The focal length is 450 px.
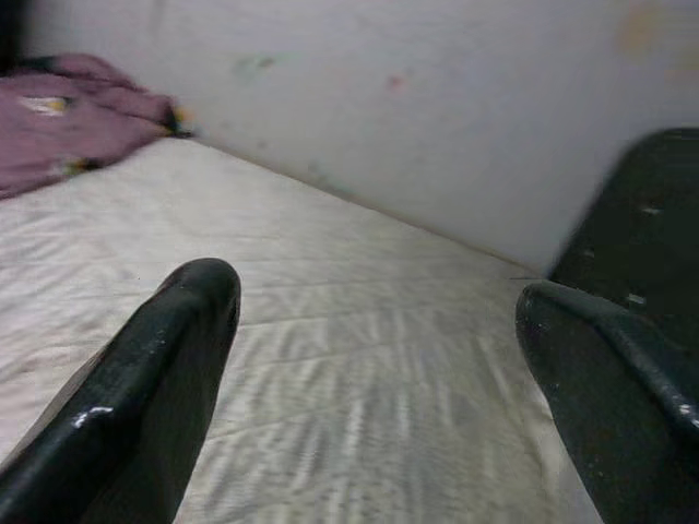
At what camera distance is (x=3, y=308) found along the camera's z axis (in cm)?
57.7

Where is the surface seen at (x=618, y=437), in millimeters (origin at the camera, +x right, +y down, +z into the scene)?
(41, 28, 69)

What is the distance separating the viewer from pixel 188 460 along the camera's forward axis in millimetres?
78

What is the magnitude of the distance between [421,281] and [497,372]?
0.31 meters

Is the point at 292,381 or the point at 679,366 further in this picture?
the point at 292,381

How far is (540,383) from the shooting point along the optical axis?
3.73 inches

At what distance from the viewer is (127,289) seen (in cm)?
69.2

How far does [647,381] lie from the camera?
6.2 centimetres

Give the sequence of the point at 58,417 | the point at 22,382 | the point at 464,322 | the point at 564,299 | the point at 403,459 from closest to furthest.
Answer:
the point at 58,417 < the point at 564,299 < the point at 22,382 < the point at 403,459 < the point at 464,322

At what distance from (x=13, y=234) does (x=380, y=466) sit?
0.68 meters

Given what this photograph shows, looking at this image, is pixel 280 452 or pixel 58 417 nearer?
pixel 58 417

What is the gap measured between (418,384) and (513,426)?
0.17m

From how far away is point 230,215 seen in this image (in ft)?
3.42

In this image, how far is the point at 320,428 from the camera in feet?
1.93

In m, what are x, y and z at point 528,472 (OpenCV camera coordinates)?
(0.261, 0.317, 0.658)

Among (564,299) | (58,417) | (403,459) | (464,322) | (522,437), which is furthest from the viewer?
(464,322)

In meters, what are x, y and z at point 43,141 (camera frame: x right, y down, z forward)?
(-0.677, -0.260, 0.967)

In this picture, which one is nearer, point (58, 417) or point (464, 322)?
point (58, 417)

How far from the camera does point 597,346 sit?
0.07m

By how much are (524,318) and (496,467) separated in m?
0.64

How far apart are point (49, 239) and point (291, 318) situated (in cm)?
42.0

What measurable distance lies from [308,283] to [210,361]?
820 mm

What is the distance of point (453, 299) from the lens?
107.5cm
